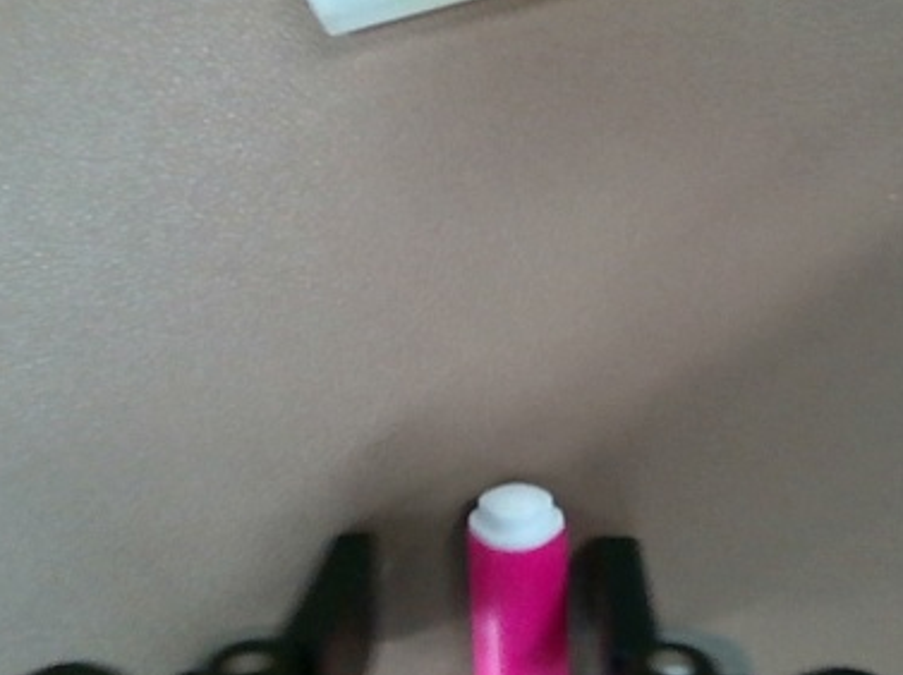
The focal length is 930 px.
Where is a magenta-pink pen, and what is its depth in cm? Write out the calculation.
Pixel: (518, 544)
Edge pixels: (475, 657), (566, 653)
Size in pixels = √((566 − 475)² + (657 − 653)²) = 91 px
Actual size ≈ 1.5 cm
Distance = focal length × actual size / size in pixels = 930 × 1.5 / 91 = 15.3 cm
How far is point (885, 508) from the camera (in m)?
0.15
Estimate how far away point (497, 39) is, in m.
0.14
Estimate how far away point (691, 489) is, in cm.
15.4
